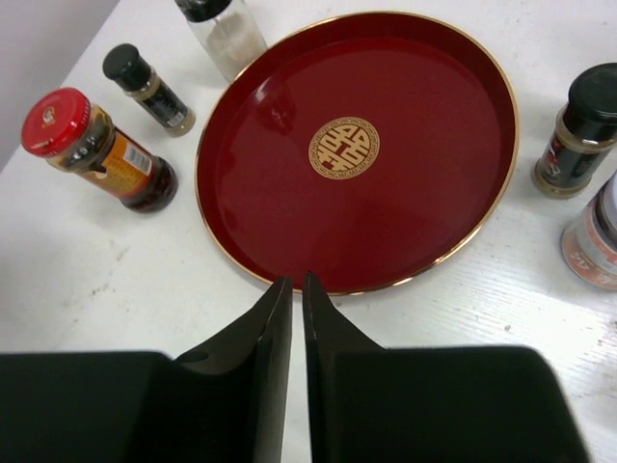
The side offset from the fingertips to the round red tray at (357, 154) works out to 51 millimeters to the right.
In the gripper's forward direction, the gap from the tips to the red-capped jar at (67, 130) measures 176 millimeters.
The distance from the camera to the black-capped bottle at (125, 67) comes out to 358 millimeters.
In the gripper's forward direction, the gap from the tips to the round red tray measures 211 millimeters.
To bring the tool in line with the red-capped jar at (67, 130), nudge it left.
The black-capped bottle at (125, 67) is positioned to the gripper's left.
